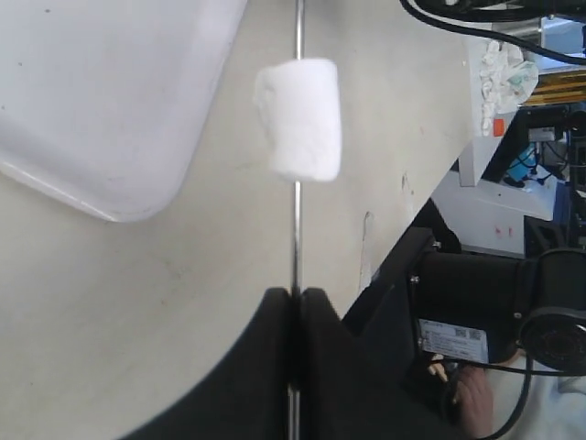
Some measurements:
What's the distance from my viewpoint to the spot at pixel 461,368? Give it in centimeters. 45.0 cm.
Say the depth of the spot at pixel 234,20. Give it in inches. 9.6 in.
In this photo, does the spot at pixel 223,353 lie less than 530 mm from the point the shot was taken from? Yes.
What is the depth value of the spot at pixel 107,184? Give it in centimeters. 17.9 cm.
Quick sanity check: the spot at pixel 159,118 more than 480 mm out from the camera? No.
